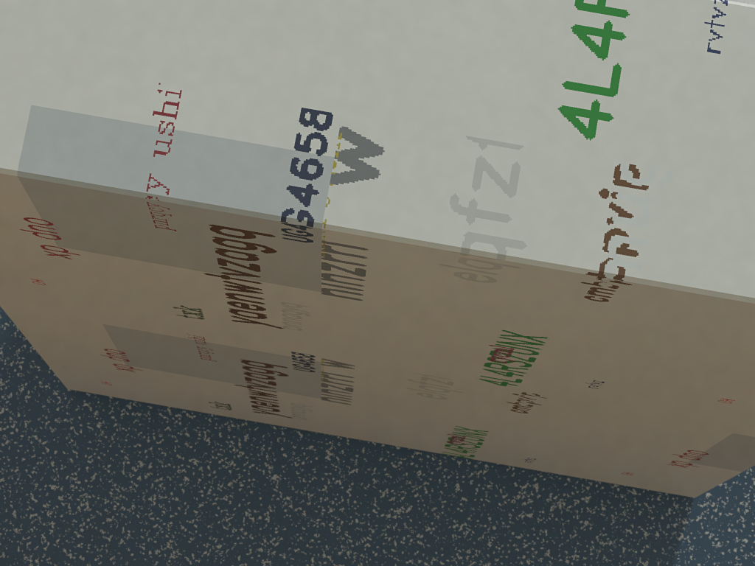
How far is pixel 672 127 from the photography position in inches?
14.83

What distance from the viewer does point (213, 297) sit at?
45.7cm

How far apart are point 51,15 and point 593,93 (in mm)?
96

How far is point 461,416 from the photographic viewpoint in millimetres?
569

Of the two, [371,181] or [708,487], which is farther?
[708,487]

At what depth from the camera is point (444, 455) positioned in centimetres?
65.6

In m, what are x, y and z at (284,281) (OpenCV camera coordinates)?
(-0.018, 0.000, 0.425)

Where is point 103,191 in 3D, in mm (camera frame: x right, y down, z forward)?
(-48, -16, 373)

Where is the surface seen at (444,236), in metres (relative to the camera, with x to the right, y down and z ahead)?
(0.012, -0.008, 0.372)

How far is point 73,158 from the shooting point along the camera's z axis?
1.223 feet

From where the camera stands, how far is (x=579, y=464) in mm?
624

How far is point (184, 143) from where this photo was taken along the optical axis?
374 millimetres

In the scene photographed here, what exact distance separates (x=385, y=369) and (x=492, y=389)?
2.6 centimetres

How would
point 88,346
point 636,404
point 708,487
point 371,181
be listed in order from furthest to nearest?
point 708,487, point 88,346, point 636,404, point 371,181

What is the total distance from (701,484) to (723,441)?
91 mm

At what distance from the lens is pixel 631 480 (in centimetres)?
63.9

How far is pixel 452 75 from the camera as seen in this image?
37.8 centimetres

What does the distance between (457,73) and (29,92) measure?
7.5 centimetres

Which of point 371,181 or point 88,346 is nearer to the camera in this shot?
point 371,181

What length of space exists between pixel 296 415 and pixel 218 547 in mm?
54

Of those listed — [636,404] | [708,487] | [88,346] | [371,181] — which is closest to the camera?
[371,181]

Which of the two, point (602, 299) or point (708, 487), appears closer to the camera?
point (602, 299)

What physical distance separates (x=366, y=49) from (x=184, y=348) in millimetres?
174
